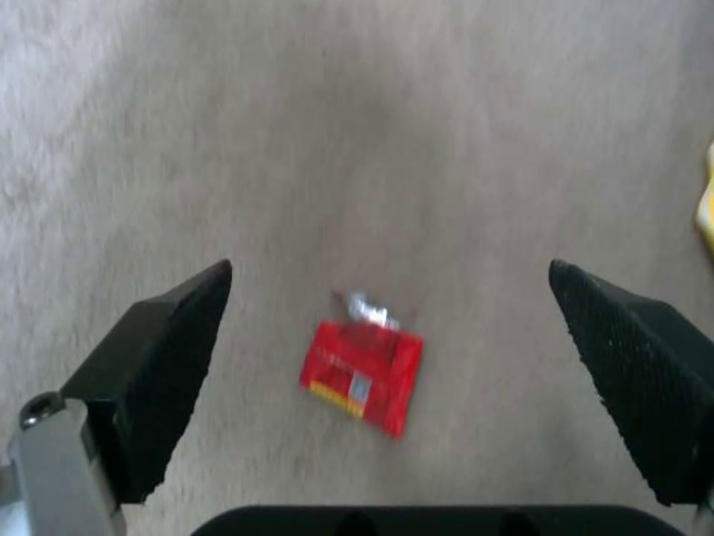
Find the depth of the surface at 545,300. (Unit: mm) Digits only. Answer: 233
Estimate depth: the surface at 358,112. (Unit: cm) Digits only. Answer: 28.4
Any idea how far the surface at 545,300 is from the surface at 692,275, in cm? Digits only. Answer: 9.8
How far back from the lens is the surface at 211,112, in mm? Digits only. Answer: 294
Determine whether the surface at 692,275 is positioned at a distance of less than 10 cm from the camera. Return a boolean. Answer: false
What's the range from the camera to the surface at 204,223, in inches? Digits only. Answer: 10.4
